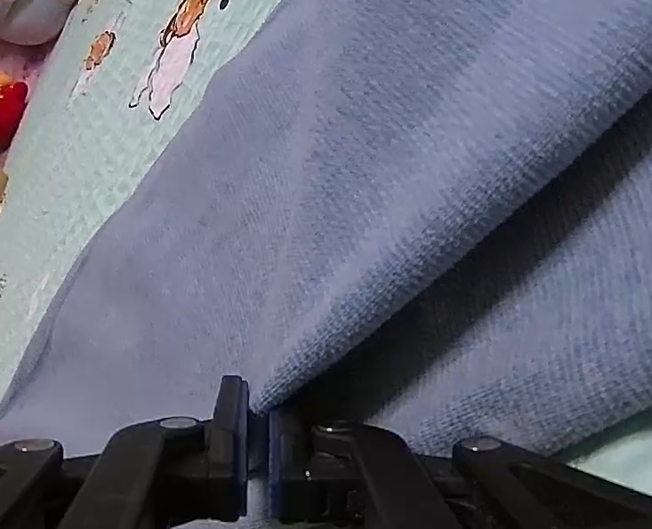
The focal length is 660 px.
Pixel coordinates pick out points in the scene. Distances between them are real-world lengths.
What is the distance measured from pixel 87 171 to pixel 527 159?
1.595 feet

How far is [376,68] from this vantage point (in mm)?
154

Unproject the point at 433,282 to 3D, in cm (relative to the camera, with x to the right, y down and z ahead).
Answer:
(2.1, 0.3, 12.6)

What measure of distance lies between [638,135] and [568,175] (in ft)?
0.054

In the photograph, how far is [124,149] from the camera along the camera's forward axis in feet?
1.531

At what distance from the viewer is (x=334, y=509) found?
101 mm

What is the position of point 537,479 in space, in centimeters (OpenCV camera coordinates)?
(3.0, 3.0, 8.6)

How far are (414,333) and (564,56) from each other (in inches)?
2.37

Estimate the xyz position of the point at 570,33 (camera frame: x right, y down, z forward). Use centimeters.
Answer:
(4.7, -4.3, 11.5)

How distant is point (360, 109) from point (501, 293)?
5.9 centimetres

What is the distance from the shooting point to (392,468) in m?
0.090

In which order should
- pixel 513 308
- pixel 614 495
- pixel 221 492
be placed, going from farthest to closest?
pixel 513 308 > pixel 221 492 > pixel 614 495

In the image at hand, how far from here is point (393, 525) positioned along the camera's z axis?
2.92 inches

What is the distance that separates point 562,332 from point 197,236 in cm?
12.1

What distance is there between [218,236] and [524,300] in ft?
0.333

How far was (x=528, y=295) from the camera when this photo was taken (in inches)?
4.71

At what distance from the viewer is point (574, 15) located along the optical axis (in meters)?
0.115

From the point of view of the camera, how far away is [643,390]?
0.318 ft

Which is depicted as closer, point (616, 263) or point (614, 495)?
point (614, 495)

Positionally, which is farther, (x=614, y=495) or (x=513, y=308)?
(x=513, y=308)

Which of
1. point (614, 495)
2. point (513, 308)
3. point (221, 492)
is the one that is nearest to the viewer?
point (614, 495)

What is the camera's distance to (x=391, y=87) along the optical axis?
152 millimetres

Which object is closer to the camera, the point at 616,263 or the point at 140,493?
the point at 140,493
